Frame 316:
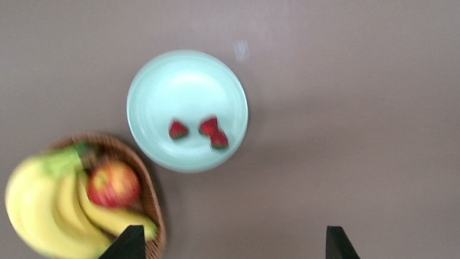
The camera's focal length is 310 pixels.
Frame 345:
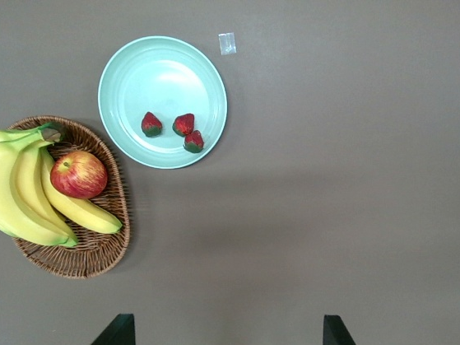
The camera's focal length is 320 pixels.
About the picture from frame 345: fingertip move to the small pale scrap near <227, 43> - 2.5 centimetres left, then 27.5 centimetres up, then 35.1 centimetres forward
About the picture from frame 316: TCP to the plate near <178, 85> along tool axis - 36.3 centimetres
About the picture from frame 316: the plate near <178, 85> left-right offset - 12.1 centimetres left
